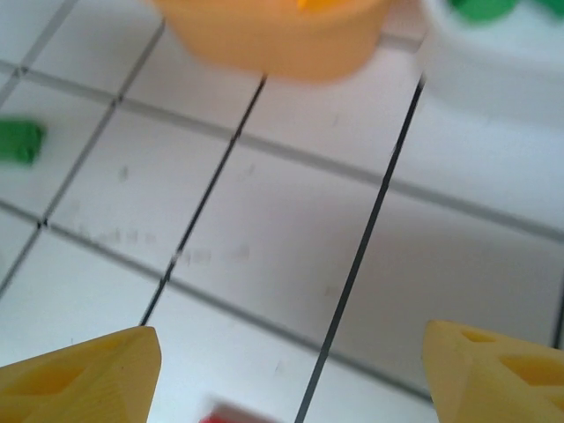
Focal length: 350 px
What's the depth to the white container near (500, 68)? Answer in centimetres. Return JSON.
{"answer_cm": 15.7}
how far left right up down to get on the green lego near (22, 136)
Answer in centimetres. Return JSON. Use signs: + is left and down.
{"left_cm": 18.2, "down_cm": -1.5}
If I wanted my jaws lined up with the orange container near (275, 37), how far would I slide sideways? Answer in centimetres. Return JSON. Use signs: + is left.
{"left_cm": 0.6}
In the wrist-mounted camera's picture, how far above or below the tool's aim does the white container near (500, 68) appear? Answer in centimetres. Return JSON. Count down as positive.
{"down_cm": -6.2}
